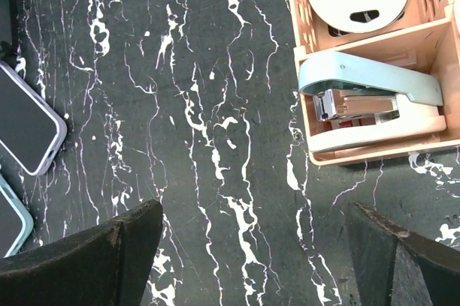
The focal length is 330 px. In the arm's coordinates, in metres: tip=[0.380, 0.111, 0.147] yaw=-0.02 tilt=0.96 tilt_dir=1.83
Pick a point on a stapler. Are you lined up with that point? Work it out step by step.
Stapler: pixel (358, 87)
Going straight down, the gripper lands at: (315, 195)
Gap right in the image ≈ 0.044 m
Gap up in the image ≈ 0.064 m
Image right, in the arm's axes = (cos(yaw), sin(yaw)) = (cos(-0.02), sin(-0.02)) = (1.000, -0.020)
Image up, in the arm's axes = (-sin(yaw), cos(yaw)) = (0.020, 1.000)
Move = gap right · image right + gap up · image up = 0.044 · (1.000, -0.020) + 0.064 · (0.020, 1.000) = (0.045, 0.063) m
Target = tip + move = (0.380, 0.111) + (0.045, 0.063) = (0.425, 0.174) m
Length of the move = √(0.045² + 0.063²) = 0.077 m
Lined up (within 0.02 m)? 0.077 ≥ 0.02, so no
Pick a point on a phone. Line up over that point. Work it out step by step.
Phone: pixel (23, 124)
Going straight down, the gripper lands at: (315, 195)
Gap right in the image ≈ -0.337 m
Gap up in the image ≈ 0.080 m
Image right, in the arm's axes = (cos(yaw), sin(yaw)) = (cos(-0.02), sin(-0.02)) = (1.000, -0.020)
Image up, in the arm's axes = (-sin(yaw), cos(yaw)) = (0.020, 1.000)
Move = gap right · image right + gap up · image up = -0.337 · (1.000, -0.020) + 0.080 · (0.020, 1.000) = (-0.335, 0.087) m
Target = tip + move = (0.380, 0.111) + (-0.335, 0.087) = (0.045, 0.198) m
Length of the move = √((-0.335)² + 0.087²) = 0.346 m
Lined up before the move (within 0.02 m)? 0.346 ≥ 0.02, so no
